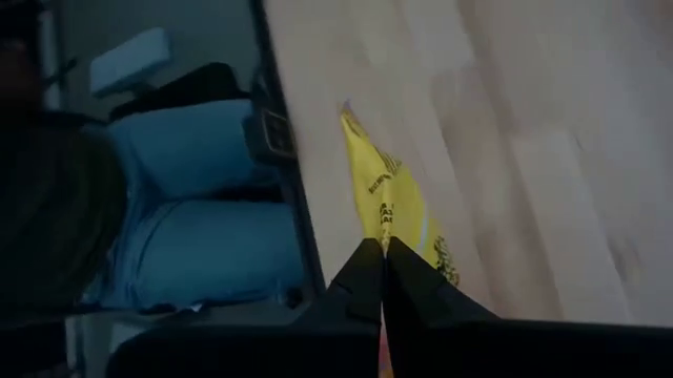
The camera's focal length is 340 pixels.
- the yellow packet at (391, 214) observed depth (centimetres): 10.8
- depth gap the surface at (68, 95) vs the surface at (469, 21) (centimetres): 165.4
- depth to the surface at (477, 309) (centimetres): 6.1
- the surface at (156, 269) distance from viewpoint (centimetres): 63.1
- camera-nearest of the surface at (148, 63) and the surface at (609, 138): surface at (609, 138)
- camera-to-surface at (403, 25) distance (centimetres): 33.2
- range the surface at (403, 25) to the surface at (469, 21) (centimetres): 6.1
